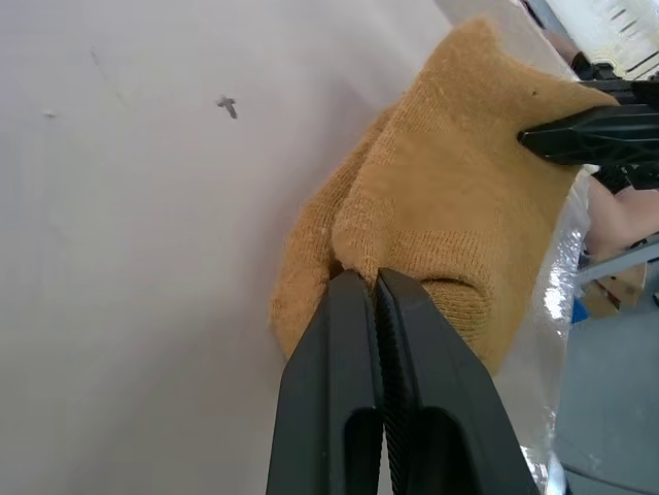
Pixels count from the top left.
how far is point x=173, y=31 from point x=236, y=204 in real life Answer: 6.8 cm
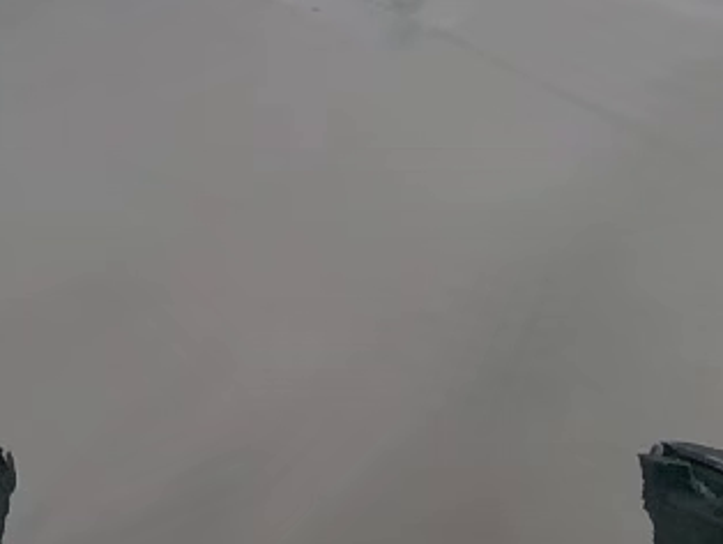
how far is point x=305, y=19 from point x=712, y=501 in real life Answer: 29.2 cm
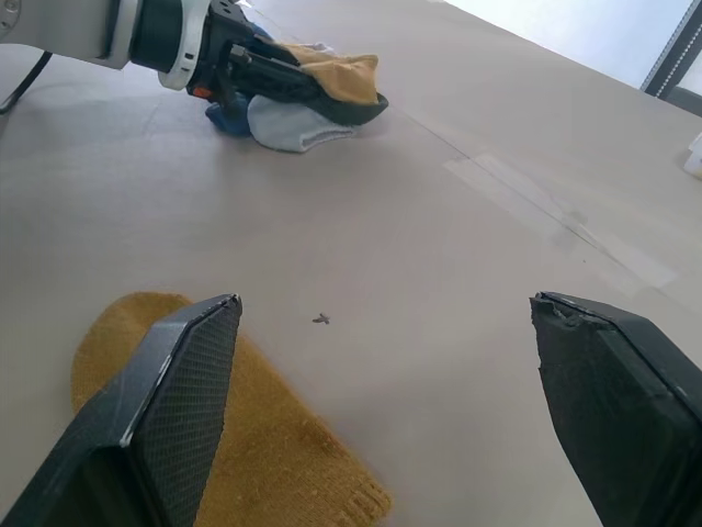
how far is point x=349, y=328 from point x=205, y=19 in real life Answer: 21.6 cm
